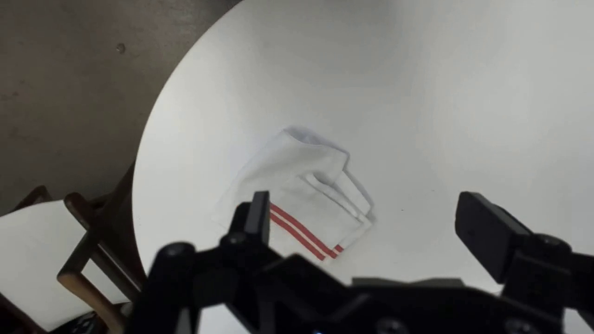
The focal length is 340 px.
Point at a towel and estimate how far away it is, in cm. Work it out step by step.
Position in the image: (320, 207)
Opposite edges: (244, 166), (360, 235)
Size in the image = √((360 - 244)² + (235 - 166)²) = 135 px
True size ≈ 22.1 cm
Distance from the camera = focal length × true size / size in the image = 340 × 22.1 / 135 = 55.7 cm
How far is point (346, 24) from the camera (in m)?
0.46
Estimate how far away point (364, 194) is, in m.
0.55
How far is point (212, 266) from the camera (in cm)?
10.9
